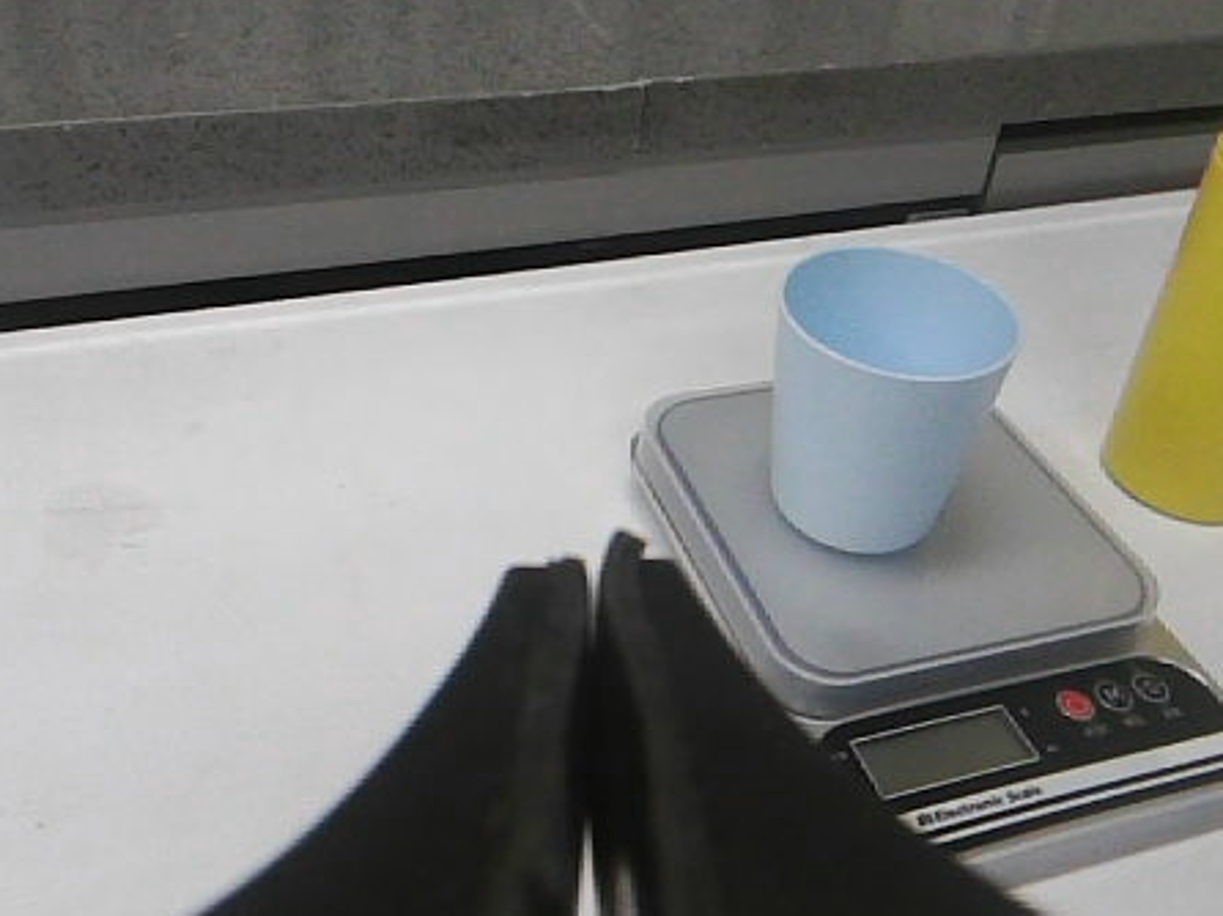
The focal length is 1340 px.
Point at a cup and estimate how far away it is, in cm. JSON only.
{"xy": [895, 344], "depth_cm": 45.4}
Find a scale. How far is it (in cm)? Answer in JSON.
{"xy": [991, 673], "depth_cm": 42.7}
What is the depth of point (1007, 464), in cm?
49.6
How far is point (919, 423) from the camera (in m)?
0.405
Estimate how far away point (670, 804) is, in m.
0.078
